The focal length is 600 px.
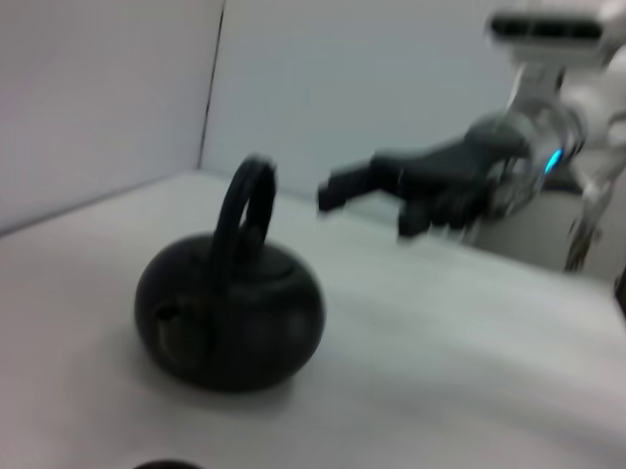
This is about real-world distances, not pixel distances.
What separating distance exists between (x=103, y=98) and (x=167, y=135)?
15.0 centimetres

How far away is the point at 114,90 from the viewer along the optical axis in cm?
66.7

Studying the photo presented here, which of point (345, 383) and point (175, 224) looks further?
point (175, 224)

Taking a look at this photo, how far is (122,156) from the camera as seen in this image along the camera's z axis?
2.367 ft

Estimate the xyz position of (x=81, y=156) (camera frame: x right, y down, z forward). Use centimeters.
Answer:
(-24.8, -8.4, 65.1)

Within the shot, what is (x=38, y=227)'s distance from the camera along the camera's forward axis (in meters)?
0.603

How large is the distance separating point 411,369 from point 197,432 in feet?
0.647

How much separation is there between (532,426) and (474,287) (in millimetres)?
252

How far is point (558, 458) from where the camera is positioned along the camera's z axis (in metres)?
0.431

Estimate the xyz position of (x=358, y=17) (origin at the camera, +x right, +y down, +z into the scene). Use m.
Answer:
(0.058, -0.281, 0.790)

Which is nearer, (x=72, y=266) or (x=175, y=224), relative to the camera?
(x=72, y=266)

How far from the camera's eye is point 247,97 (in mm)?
861

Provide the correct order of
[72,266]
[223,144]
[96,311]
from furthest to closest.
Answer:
[223,144] → [72,266] → [96,311]

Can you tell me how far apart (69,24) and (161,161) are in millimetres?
259

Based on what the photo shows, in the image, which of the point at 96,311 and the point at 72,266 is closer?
the point at 96,311

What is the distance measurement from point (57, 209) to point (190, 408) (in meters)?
0.340

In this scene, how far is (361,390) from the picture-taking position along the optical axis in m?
0.456

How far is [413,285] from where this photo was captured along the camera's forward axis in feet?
2.185

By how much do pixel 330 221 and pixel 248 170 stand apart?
422 millimetres

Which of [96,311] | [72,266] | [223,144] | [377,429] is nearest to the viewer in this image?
[377,429]

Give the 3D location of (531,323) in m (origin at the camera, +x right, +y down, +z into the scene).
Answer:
(0.226, 0.093, 0.636)

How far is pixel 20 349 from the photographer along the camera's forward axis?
0.415m

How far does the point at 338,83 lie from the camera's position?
0.821 m
